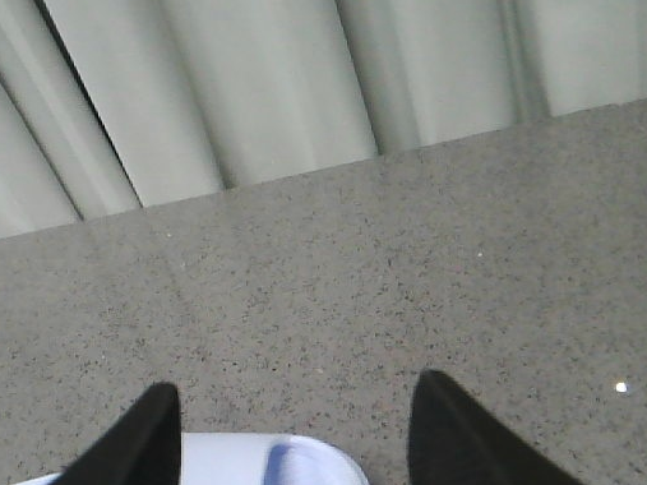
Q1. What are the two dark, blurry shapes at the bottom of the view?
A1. The gripper's fingers

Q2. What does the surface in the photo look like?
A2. Speckled grey-brown, like stone

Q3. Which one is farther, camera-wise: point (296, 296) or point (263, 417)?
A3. point (296, 296)

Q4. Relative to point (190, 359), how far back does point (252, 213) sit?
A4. around 165 millimetres

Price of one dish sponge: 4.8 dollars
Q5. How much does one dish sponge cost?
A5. One dish sponge costs 4.8 dollars.

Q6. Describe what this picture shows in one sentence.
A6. A speckled grey-brown surface stretches back to a pale, vertically ridged backdrop, with two dark gripper fingers and part of a white object with a blue patch at the bottom edge.

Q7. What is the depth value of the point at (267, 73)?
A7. around 616 millimetres

